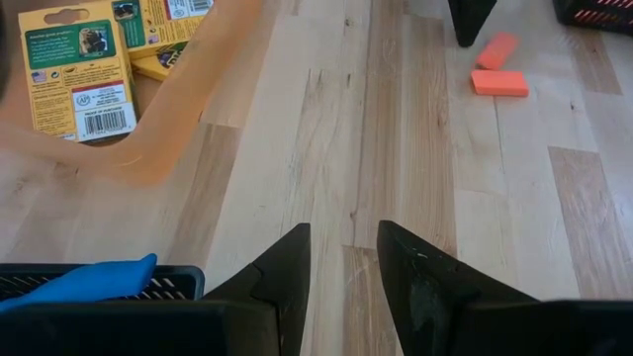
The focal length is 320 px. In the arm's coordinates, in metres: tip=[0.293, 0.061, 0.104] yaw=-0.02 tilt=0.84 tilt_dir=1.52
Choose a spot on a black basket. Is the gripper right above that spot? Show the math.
Black basket: at (176, 285)
Where the gripper would land: (328, 292)
Gap right in the image: about -0.083 m
Gap up in the image: about -0.004 m
Image right, in the arm's axes = (cos(yaw), sin(yaw)) = (cos(-0.02), sin(-0.02)) = (1.000, -0.020)
Image up, in the arm's axes = (-sin(yaw), cos(yaw)) = (0.020, 1.000)
Move = gap right * image right + gap up * image up = -0.083 * (1.000, -0.020) + (-0.004) * (0.020, 1.000) = (-0.083, -0.002) m
Goal = tip + move = (0.293, 0.061) + (-0.083, -0.002) = (0.210, 0.059) m
Length of the move = sqrt((-0.083)^2 + (-0.002)^2) = 0.083 m
Lined up (within 0.02 m)? 0.083 >= 0.02, so no
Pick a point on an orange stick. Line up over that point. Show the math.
Orange stick: at (496, 83)
Where the gripper would land: (328, 292)
Gap right in the image: about 0.157 m
Gap up in the image: about 0.184 m
Image right, in the arm's axes = (cos(yaw), sin(yaw)) = (cos(-0.02), sin(-0.02)) = (1.000, -0.020)
Image up, in the arm's axes = (-sin(yaw), cos(yaw)) = (0.020, 1.000)
Move = gap right * image right + gap up * image up = 0.157 * (1.000, -0.020) + 0.184 * (0.020, 1.000) = (0.161, 0.181) m
Goal = tip + move = (0.293, 0.061) + (0.161, 0.181) = (0.454, 0.242) m
Length of the move = sqrt(0.161^2 + 0.181^2) = 0.242 m
Lined up before the move (within 0.02 m)? 0.242 >= 0.02, so no
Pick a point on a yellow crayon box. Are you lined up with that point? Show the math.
Yellow crayon box: at (75, 50)
Where the gripper would land: (328, 292)
Gap right in the image: about -0.201 m
Gap up in the image: about 0.175 m
Image right, in the arm's axes = (cos(yaw), sin(yaw)) = (cos(-0.02), sin(-0.02)) = (1.000, -0.020)
Image up, in the arm's axes = (-sin(yaw), cos(yaw)) = (0.020, 1.000)
Move = gap right * image right + gap up * image up = -0.201 * (1.000, -0.020) + 0.175 * (0.020, 1.000) = (-0.198, 0.179) m
Goal = tip + move = (0.293, 0.061) + (-0.198, 0.179) = (0.095, 0.240) m
Length of the move = sqrt((-0.198)^2 + 0.179^2) = 0.267 m
Lined up (within 0.02 m)? 0.267 >= 0.02, so no
